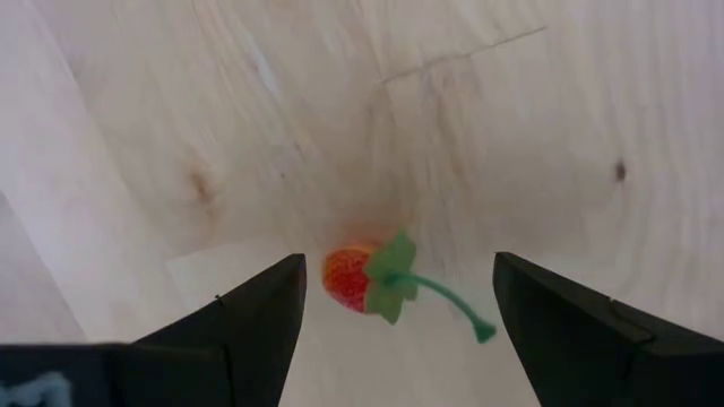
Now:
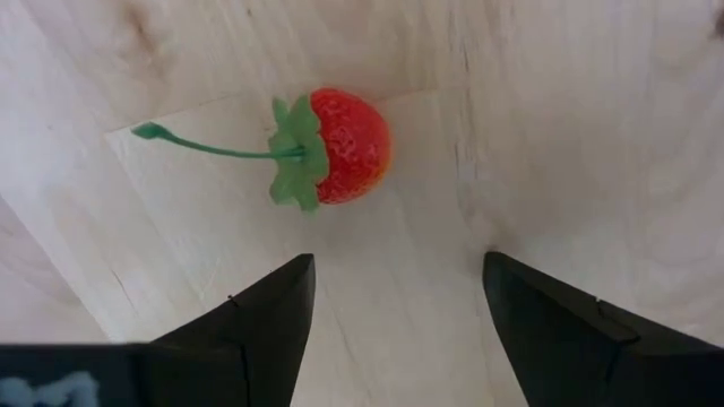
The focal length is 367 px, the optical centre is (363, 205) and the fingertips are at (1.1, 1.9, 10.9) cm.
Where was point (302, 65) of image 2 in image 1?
[322, 207]
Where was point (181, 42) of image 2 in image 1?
[231, 194]
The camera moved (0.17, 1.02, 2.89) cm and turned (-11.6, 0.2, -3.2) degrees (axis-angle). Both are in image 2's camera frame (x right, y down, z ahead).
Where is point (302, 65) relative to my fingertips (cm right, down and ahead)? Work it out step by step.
In image 1: (322, 207)
Lens distortion: small
With the camera's turn undone = (322, 207) rotated by (11.6, -0.2, 3.2) degrees = (322, 129)
Shift in y = 129 - 65 = 64 px
Pixels from centre = 129 - 205 = -76 px
Depth = (focal length * move down - pixels from centre * move ahead) / shift = (367 * 1.02 - (-76) * 2.89) / 64 = (374.34 - (-219.64)) / 64 = 593.98 / 64 = 9.3 cm
Right of the camera = (x - centre x) * depth / focal length = (302 - 363) * 9.3 / 367 = -1.5 cm
Down from the camera = (y - centre y) * depth / focal length = (65 - 205) * 9.3 / 367 = -3.5 cm
Offset = (right, down, depth) - fingertips = (-1.5, -3.5, 9.3) - (1.1, 1.9, 10.9) = (-2.6, -5.4, -1.6) cm
If I closed now, would that point be between the fingertips? no
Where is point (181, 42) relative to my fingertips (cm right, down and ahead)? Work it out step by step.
In image 1: (231, 194)
Lens distortion: small
With the camera's turn undone = (231, 194) rotated by (11.6, -0.2, 3.2) degrees = (229, 110)
Shift in y = 110 - 42 = 68 px
Pixels from centre = 110 - 205 = -95 px
Depth = (focal length * move down - pixels from centre * move ahead) / shift = (367 * 1.02 - (-95) * 2.89) / 68 = (374.34 - (-274.55)) / 68 = 648.89 / 68 = 9.5 cm
Right of the camera = (x - centre x) * depth / focal length = (181 - 363) * 9.5 / 367 = -4.7 cm
Down from the camera = (y - centre y) * depth / focal length = (42 - 205) * 9.5 / 367 = -4.2 cm
Offset = (right, down, depth) - fingertips = (-4.7, -4.2, 9.5) - (1.1, 1.9, 10.9) = (-5.8, -6.1, -1.4) cm
If I closed now, would that point be between the fingertips? no
